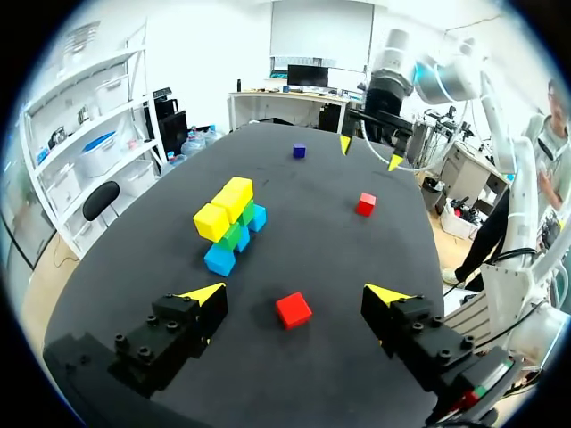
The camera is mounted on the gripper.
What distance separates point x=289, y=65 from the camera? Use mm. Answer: About 2177 mm.
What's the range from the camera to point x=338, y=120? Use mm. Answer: Somewhere near 2171 mm.
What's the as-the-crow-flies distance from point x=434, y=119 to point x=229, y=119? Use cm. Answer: 302.1 cm
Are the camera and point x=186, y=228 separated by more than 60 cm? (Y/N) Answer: N
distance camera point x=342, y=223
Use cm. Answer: I'd say 33.2 cm.
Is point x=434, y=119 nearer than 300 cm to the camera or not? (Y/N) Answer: Y
